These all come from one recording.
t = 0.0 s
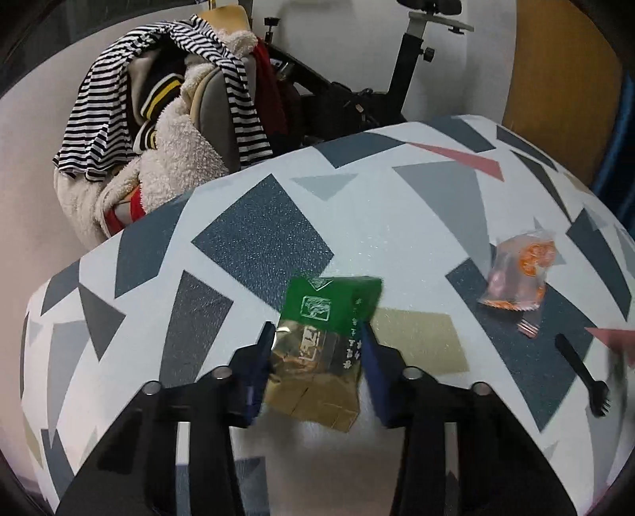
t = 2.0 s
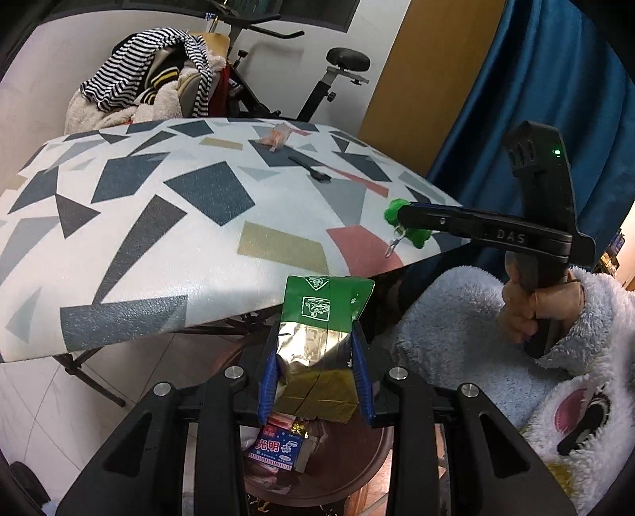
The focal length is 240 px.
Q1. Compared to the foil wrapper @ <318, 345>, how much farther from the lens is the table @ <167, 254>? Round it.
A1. about 0.08 metres

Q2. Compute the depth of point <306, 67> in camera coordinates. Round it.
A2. about 1.04 metres

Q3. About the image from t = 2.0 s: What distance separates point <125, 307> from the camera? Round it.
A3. about 0.14 metres

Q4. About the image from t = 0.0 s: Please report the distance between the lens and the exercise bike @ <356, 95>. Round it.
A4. about 0.52 metres

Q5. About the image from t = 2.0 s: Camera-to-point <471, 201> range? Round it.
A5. about 0.61 metres

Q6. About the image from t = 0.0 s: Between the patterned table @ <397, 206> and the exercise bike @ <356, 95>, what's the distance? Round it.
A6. about 0.51 metres

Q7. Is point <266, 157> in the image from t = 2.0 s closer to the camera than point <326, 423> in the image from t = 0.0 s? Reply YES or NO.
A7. NO

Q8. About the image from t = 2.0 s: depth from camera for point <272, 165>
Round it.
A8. about 0.36 metres

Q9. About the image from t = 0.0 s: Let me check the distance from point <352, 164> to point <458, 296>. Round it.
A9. about 0.17 metres

